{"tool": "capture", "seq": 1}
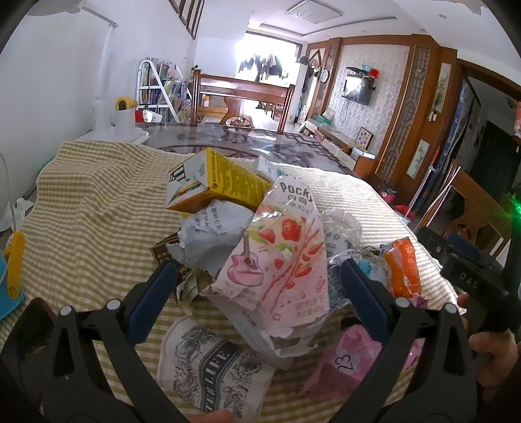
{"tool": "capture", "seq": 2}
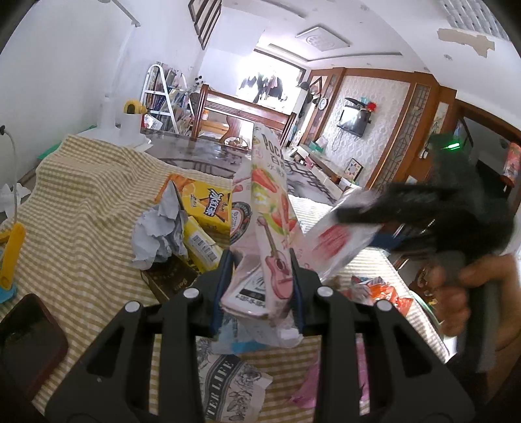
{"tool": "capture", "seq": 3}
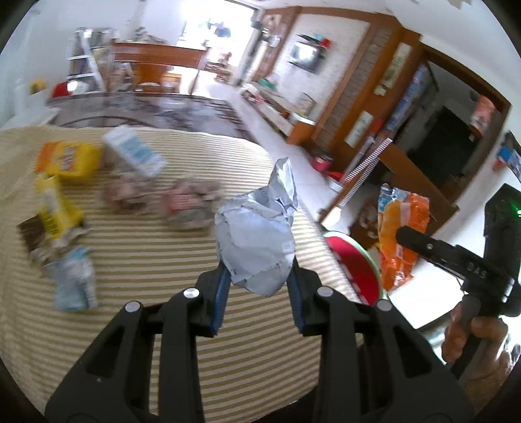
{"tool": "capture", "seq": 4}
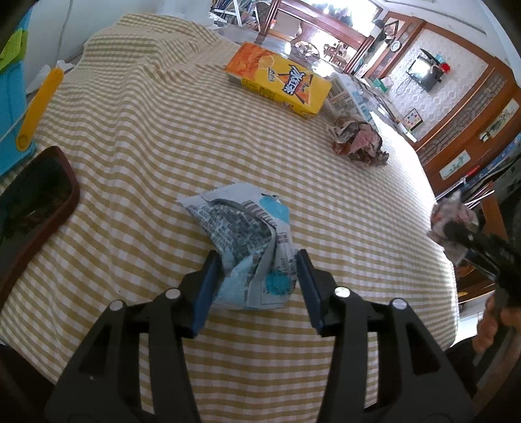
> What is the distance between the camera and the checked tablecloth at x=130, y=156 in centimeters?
12.3 centimeters
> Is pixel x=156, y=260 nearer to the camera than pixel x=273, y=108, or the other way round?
pixel x=156, y=260
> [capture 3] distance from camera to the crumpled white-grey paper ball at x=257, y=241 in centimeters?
9.9 centimeters
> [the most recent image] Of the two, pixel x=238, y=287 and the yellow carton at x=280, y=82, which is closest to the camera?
pixel x=238, y=287
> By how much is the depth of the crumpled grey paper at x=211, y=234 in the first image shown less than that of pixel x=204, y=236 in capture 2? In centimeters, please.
10.8 centimeters
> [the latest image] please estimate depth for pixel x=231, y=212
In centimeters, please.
10.6 centimeters
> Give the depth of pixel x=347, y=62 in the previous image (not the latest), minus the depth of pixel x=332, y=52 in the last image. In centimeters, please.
-159.4 centimeters
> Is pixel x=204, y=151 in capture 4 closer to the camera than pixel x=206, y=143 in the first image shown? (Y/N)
Y
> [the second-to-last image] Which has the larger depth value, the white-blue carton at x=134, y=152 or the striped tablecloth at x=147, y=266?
the white-blue carton
